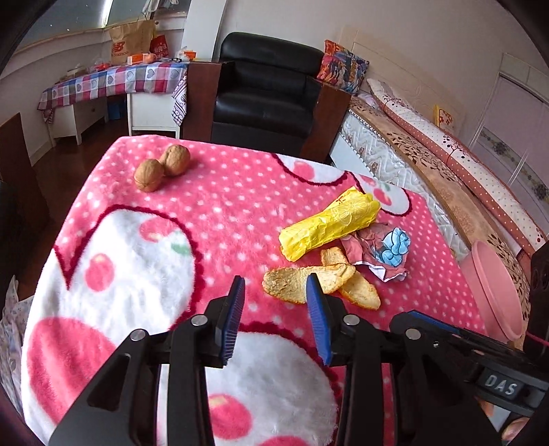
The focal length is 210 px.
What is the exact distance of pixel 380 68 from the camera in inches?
48.84

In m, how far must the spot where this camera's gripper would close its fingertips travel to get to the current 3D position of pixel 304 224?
0.056

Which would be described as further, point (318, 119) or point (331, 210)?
point (318, 119)

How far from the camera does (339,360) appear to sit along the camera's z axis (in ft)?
0.209

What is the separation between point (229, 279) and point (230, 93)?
1.176m

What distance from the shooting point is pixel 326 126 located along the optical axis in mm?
1115

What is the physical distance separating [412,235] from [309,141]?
1.060 metres

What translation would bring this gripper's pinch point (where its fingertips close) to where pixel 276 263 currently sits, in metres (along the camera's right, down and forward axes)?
(0.001, -0.003, 0.044)

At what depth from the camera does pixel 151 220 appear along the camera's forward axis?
167mm

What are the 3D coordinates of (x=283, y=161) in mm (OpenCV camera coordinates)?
(11, -86, 270)

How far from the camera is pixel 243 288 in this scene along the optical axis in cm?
11.6

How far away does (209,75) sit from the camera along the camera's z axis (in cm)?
84.4

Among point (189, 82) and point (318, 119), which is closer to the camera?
point (189, 82)

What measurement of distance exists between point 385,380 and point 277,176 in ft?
0.807

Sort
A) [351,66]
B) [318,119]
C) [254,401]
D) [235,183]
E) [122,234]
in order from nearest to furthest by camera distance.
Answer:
[254,401] → [122,234] → [235,183] → [318,119] → [351,66]

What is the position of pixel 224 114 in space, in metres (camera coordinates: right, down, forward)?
(-0.274, -0.594, 0.994)

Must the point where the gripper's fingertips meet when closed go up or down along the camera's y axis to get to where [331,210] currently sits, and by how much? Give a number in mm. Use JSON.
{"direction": "up", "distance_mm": 48}

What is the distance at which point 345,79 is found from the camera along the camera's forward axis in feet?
4.038

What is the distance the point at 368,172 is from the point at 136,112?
1.388 metres

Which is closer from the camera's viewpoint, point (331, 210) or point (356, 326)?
point (356, 326)

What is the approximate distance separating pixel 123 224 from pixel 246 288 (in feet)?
0.403

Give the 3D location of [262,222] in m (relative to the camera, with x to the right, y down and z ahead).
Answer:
(-0.013, -0.004, 0.203)

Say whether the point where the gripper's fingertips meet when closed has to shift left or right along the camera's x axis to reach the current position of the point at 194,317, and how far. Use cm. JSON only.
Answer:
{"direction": "left", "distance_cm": 3.4}

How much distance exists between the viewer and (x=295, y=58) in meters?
1.179

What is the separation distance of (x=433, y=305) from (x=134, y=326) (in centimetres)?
29.0

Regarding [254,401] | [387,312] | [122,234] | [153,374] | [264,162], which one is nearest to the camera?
[153,374]

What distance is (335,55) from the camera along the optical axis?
111.5 centimetres
